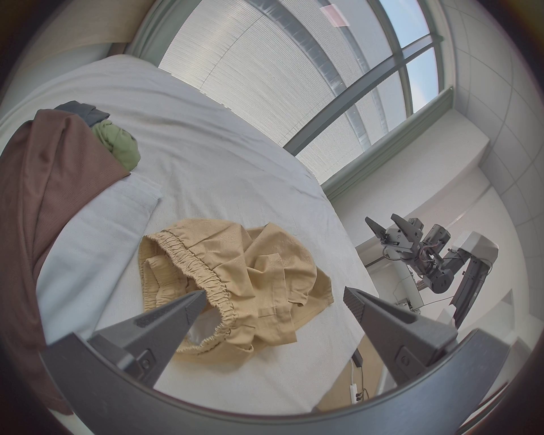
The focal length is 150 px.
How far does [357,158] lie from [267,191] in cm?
166.0

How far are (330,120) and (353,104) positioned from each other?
0.944ft

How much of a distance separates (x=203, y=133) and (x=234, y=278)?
1.623ft

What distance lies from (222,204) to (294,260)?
20.6cm

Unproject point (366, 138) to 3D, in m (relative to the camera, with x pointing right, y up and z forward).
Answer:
(1.127, 0.951, 1.445)

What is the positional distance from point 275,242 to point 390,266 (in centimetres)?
261.6

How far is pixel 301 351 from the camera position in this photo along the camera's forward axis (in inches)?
9.42

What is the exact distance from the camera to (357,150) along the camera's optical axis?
5.181ft

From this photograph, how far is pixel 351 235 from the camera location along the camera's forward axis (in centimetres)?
188.3

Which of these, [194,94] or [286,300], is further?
[194,94]

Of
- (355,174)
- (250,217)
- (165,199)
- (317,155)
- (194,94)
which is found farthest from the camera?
(355,174)

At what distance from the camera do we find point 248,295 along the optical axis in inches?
6.78

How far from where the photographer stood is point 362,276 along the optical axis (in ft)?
2.73

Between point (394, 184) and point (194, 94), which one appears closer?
point (194, 94)

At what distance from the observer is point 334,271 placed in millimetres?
547

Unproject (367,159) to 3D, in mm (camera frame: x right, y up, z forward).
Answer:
(1187, 720, 1571)

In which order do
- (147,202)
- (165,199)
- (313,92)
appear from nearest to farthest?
(147,202) < (165,199) < (313,92)

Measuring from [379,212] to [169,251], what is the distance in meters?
2.19

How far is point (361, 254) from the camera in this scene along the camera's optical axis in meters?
2.22

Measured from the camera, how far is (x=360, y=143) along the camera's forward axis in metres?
1.50

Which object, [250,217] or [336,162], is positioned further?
[336,162]

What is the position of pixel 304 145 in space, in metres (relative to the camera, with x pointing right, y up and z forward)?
(0.327, 0.724, 1.378)

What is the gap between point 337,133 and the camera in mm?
1353
